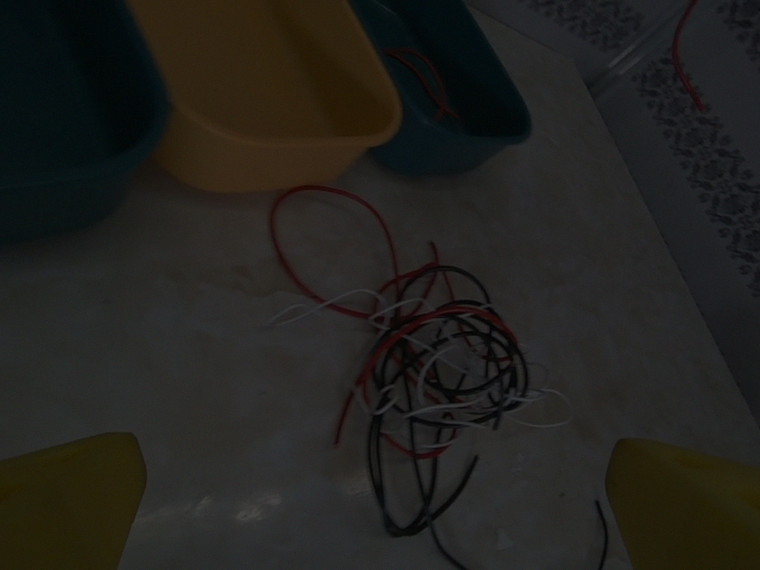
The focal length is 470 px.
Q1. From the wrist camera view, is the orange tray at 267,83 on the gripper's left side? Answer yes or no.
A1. Yes

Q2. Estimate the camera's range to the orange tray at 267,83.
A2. Roughly 0.343 m

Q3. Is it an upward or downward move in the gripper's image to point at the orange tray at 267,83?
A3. Up

